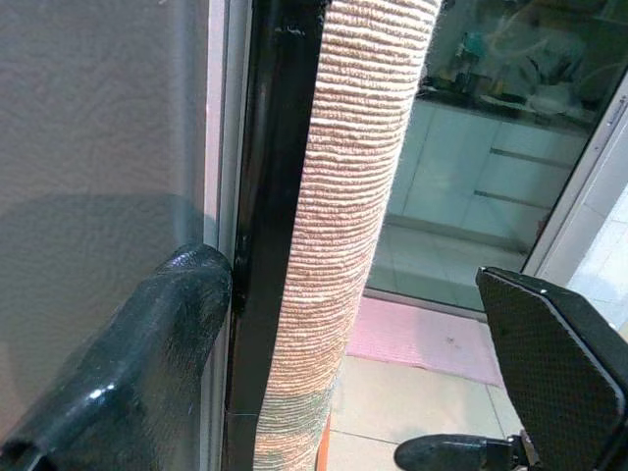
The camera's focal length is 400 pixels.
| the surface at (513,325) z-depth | 85 millimeters |
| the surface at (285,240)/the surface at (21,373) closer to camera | The surface at (285,240) |
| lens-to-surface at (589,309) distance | 74 millimeters |
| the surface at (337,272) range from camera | 95 millimeters |
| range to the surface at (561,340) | 69 millimeters |
